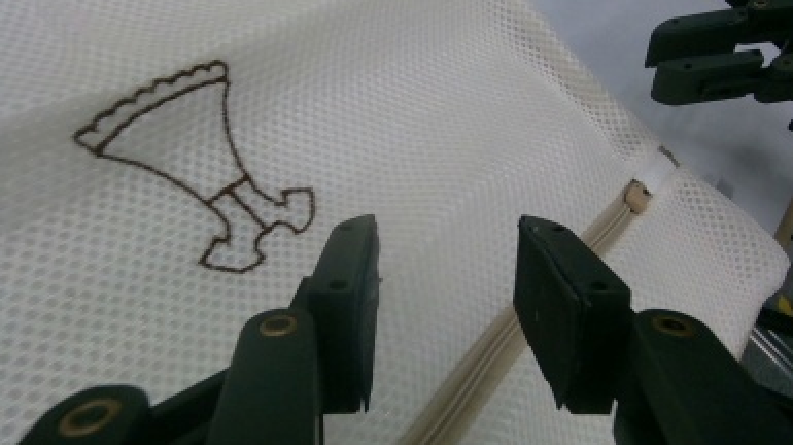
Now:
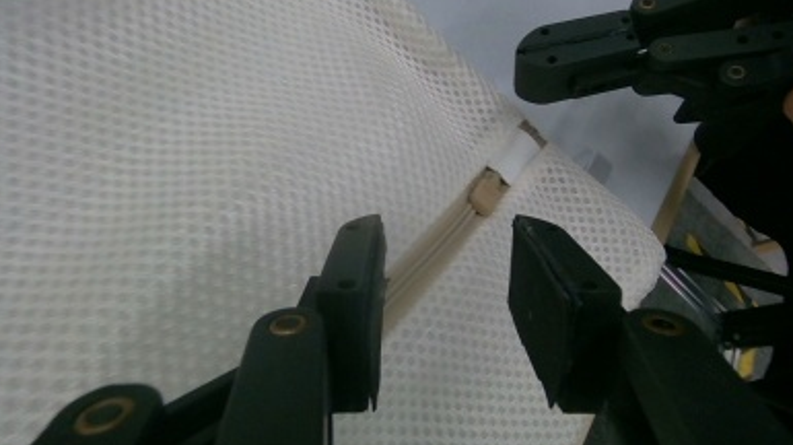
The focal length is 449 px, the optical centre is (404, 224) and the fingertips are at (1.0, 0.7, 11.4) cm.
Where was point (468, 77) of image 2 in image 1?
[617, 109]
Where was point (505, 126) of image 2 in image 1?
[648, 148]
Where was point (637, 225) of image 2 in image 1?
[764, 232]
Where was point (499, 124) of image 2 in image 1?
[643, 146]
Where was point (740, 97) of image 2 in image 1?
out of view
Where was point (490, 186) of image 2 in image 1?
[639, 193]
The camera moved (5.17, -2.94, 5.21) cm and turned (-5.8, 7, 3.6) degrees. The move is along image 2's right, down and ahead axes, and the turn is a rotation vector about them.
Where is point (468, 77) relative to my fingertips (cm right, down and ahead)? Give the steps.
In image 1: (617, 109)
Lens distortion: small
With the camera's turn undone = (617, 109) rotated by (5.8, -7, -3.6) degrees = (550, 55)
Parallax in x = 550 − 468 = 82 px
Pixels from centre = 550 − 404 = 146 px
Depth = (focal length × move right − pixels from centre × move ahead) / parallax = (449 × 5.17 − 146 × 5.21) / 82 = (2321.33 − 760.66) / 82 = 1560.67 / 82 = 19.0 cm
Right of the camera = (x − centre x) × depth / focal length = (468 − 404) × 19.0 / 449 = 2.7 cm
Down from the camera = (y − centre y) × depth / focal length = (77 − 224) × 19.0 / 449 = -6.2 cm
Offset = (right, down, depth) − fingertips = (2.7, -6.2, 19.0) − (1.0, 0.7, 11.4) = (1.7, -6.9, 7.6) cm
Would the fingertips close on that exact spot? no
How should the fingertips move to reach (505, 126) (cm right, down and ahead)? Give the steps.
In image 1: (648, 148)
Lens distortion: small
With the camera's turn undone = (648, 148) rotated by (5.8, -7, -3.6) degrees = (579, 93)
Parallax in x = 579 − 505 = 74 px
Pixels from centre = 579 − 404 = 175 px
Depth = (focal length × move right − pixels from centre × move ahead) / parallax = (449 × 5.17 − 175 × 5.21) / 74 = (2321.33 − 911.75) / 74 = 1409.58 / 74 = 19.0 cm
Right of the camera = (x − centre x) × depth / focal length = (505 − 404) × 19.0 / 449 = 4.3 cm
Down from the camera = (y − centre y) × depth / focal length = (126 − 224) × 19.0 / 449 = -4.1 cm
Offset = (right, down, depth) − fingertips = (4.3, -4.1, 19.0) − (1.0, 0.7, 11.4) = (3.3, -4.8, 7.6) cm
Would the fingertips close on that exact spot? no
